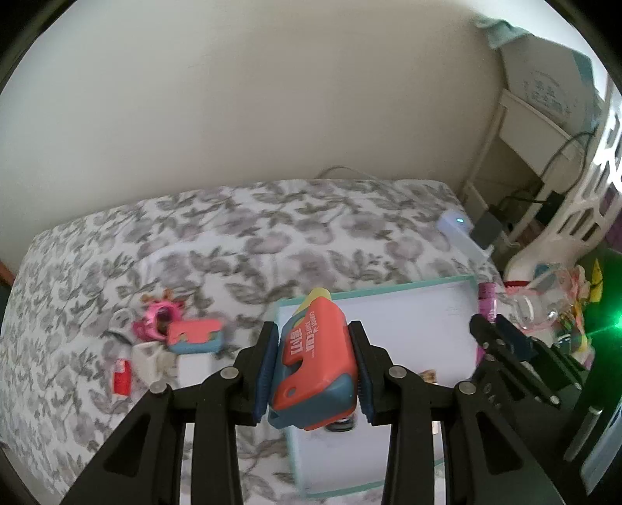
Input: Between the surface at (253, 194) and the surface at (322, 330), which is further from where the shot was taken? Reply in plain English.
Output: Comparing how far the surface at (322, 330) and the surface at (253, 194) are from the camera, the farther is the surface at (253, 194).
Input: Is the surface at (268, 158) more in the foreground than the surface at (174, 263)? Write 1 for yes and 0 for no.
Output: 0
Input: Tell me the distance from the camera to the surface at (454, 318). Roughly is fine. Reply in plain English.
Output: The distance between the lens and the surface at (454, 318) is 29 centimeters.
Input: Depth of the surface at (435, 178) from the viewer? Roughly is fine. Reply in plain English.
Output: The surface at (435, 178) is at a depth of 50 centimeters.
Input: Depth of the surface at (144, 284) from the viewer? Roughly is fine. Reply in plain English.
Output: The depth of the surface at (144, 284) is 31 centimeters.
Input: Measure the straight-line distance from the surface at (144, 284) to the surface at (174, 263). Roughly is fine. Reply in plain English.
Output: The surface at (174, 263) lies at a distance from the surface at (144, 284) of about 6 centimeters.
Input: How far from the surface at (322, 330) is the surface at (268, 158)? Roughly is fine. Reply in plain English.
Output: The actual distance between the surface at (268, 158) and the surface at (322, 330) is close to 42 centimeters.
